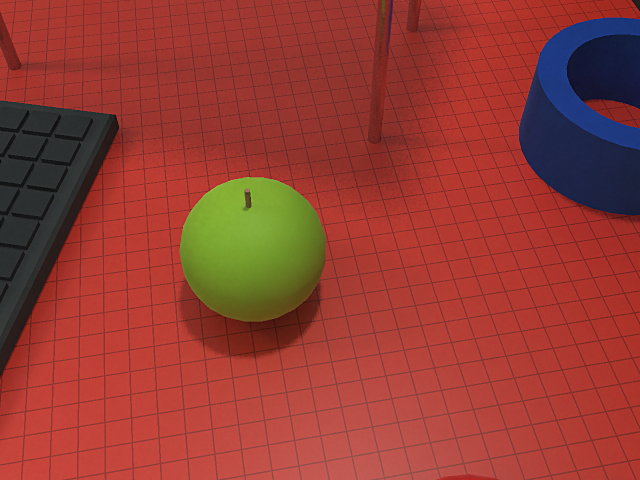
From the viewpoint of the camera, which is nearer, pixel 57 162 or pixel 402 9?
pixel 57 162

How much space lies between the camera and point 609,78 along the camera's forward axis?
446 mm

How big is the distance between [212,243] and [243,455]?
9.2 centimetres

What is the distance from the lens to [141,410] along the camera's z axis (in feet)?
1.098

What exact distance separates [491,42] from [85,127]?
26.2 centimetres

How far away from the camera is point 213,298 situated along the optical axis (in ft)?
1.082

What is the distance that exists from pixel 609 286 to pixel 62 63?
0.351 metres

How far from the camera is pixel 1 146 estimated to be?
41.0 centimetres

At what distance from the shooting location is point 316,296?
0.372 m

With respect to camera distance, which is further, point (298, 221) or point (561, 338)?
point (561, 338)

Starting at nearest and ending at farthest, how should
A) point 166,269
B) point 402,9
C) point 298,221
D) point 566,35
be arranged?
point 298,221
point 166,269
point 566,35
point 402,9

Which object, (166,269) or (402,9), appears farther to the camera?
(402,9)

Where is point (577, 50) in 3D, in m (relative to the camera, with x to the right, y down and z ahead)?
(0.142, -0.105, 0.417)

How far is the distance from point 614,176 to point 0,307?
307 millimetres

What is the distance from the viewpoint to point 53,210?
38.7 cm

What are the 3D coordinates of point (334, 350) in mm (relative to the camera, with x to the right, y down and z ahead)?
(7, 52, 353)

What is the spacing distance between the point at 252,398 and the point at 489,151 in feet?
0.655

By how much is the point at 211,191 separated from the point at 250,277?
0.048 metres

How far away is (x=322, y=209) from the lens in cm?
40.6

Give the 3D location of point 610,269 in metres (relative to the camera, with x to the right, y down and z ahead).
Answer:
(0.147, 0.015, 0.382)

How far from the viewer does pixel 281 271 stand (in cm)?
32.2

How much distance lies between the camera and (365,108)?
454 mm

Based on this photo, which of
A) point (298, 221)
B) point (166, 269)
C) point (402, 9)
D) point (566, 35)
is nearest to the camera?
point (298, 221)
